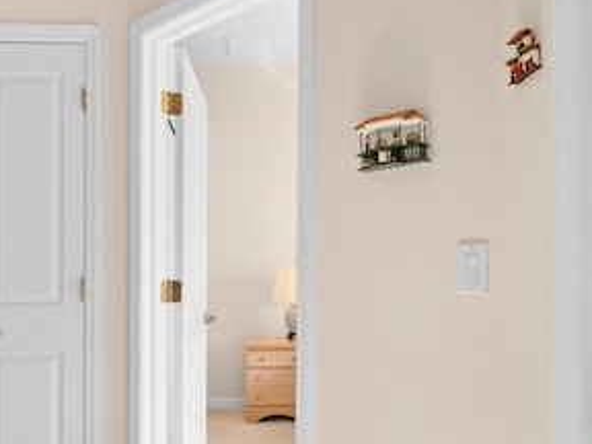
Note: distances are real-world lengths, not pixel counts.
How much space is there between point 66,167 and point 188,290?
2.37 ft

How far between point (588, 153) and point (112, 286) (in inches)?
77.1

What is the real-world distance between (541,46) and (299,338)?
39.6 inches

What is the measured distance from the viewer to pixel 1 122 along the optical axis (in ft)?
9.25

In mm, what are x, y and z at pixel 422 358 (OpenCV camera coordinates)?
(292, 320, 1694)

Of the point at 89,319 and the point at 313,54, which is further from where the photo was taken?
the point at 89,319

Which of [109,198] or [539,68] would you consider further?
[109,198]

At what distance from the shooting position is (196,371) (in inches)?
128

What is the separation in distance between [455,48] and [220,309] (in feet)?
14.9

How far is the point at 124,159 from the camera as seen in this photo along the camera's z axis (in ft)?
9.16

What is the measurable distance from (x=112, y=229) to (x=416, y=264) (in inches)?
56.7

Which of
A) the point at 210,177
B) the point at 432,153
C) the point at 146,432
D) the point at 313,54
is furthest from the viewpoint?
the point at 210,177

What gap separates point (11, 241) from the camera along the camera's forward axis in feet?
9.14

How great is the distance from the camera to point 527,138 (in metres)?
1.44

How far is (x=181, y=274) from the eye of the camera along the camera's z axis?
298cm

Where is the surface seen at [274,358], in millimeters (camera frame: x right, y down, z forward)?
(-170, 1047, 5495)

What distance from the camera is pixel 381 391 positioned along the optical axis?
179 centimetres

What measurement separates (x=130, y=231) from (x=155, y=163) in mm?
275

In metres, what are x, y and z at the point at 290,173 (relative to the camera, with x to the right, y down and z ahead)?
(-0.05, -0.39, 6.08)

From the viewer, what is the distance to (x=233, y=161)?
19.9 feet

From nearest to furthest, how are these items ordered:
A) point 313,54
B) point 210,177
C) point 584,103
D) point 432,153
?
point 584,103, point 432,153, point 313,54, point 210,177

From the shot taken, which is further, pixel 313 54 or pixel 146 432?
pixel 146 432

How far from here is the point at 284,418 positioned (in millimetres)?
5486
